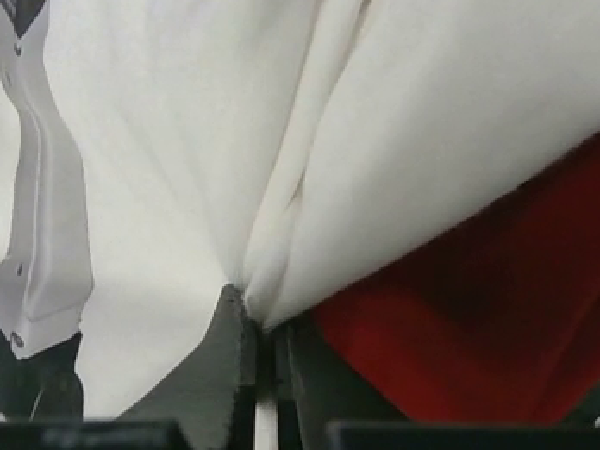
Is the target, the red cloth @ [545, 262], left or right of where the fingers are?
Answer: right
